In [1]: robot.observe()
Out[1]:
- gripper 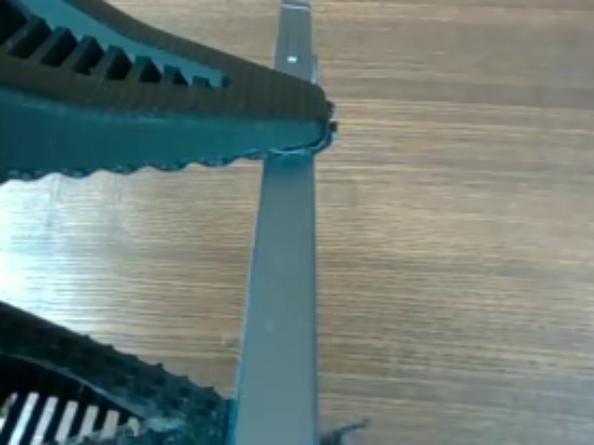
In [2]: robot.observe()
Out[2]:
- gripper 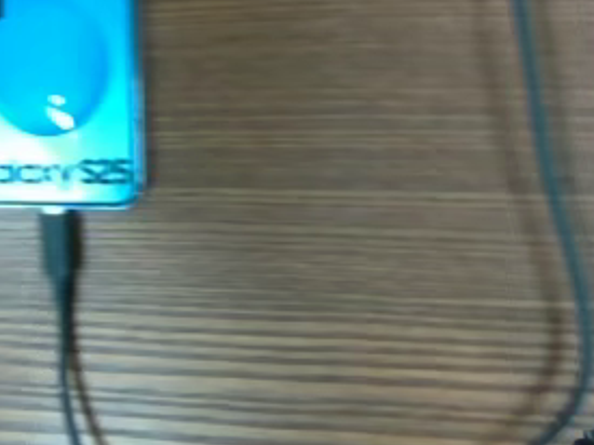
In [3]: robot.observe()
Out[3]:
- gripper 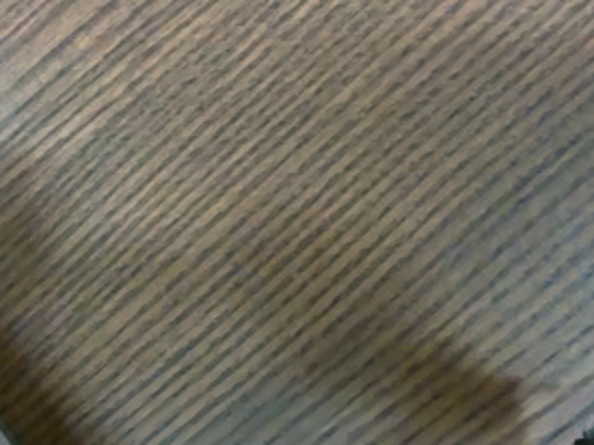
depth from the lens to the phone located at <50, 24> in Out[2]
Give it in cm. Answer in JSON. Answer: {"estimate_cm": 23.6}
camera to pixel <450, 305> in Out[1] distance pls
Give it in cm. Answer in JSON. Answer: {"estimate_cm": 38.6}
